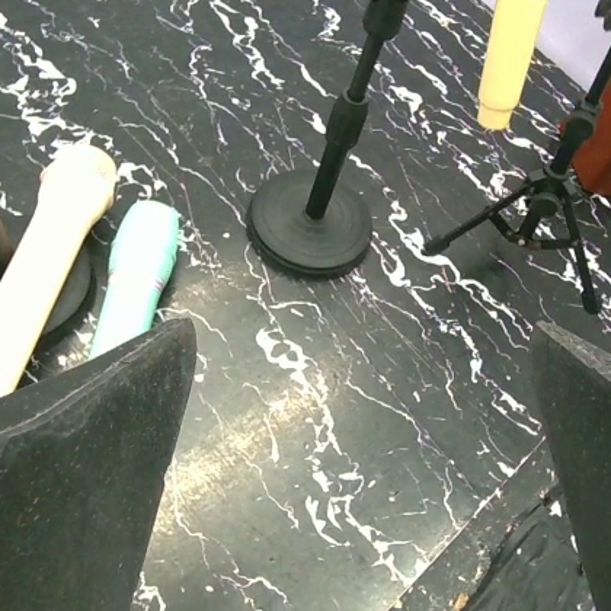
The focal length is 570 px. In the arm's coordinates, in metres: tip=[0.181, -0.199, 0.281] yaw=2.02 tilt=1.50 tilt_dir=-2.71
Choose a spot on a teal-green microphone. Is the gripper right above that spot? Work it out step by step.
Teal-green microphone: pixel (141, 261)
Spot straight below the gripper: (237, 531)
Offset right in the picture ≈ -0.094 m
Offset up in the picture ≈ 0.161 m
Picture right, in the arm's axes = (cos(yaw), sin(yaw)) = (cos(2.02), sin(2.02)) = (-0.434, 0.901)
Picture up, in the arm's axes = (-sin(yaw), cos(yaw)) = (-0.901, -0.434)
Move = offset right · picture right + offset up · picture up = -0.094 · (-0.434, 0.901) + 0.161 · (-0.901, -0.434) = (-0.104, -0.155) m
Target = tip + move = (0.181, -0.199) + (-0.104, -0.155) = (0.077, -0.354) m
Length of the move = √((-0.104)² + (-0.155)²) = 0.187 m
Lined up (within 0.02 m)? 0.187 ≥ 0.02, so no
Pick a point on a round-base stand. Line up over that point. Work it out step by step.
Round-base stand: pixel (307, 248)
Spot straight below the gripper: (237, 531)
Offset right in the picture ≈ 0.025 m
Offset up in the picture ≈ 0.213 m
Picture right, in the arm's axes = (cos(yaw), sin(yaw)) = (cos(2.02), sin(2.02)) = (-0.434, 0.901)
Picture up, in the arm's axes = (-sin(yaw), cos(yaw)) = (-0.901, -0.434)
Move = offset right · picture right + offset up · picture up = 0.025 · (-0.434, 0.901) + 0.213 · (-0.901, -0.434) = (-0.203, -0.070) m
Target = tip + move = (0.181, -0.199) + (-0.203, -0.070) = (-0.022, -0.269) m
Length of the move = √((-0.203)² + (-0.070)²) = 0.215 m
Lined up before moving (within 0.02 m)? 0.215 ≥ 0.02, so no
